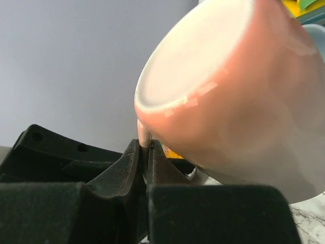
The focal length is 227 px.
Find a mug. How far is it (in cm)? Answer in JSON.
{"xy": [246, 85], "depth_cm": 7.8}
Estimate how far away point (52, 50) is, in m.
0.648
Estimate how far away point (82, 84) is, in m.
0.694
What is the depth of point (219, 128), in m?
0.088
